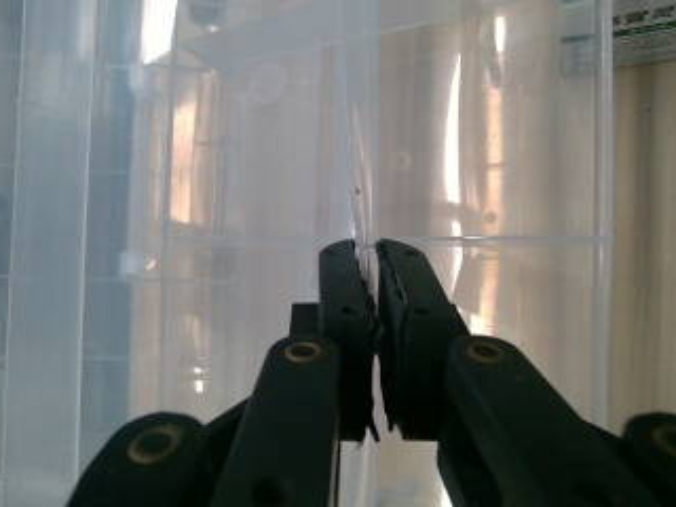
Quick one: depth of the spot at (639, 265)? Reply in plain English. I'd estimate 0.246 m.
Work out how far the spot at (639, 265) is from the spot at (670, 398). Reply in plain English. 0.069 m
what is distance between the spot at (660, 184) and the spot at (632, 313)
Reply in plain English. Looks like 0.069 m.
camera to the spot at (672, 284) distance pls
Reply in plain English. I'd estimate 0.239 m.
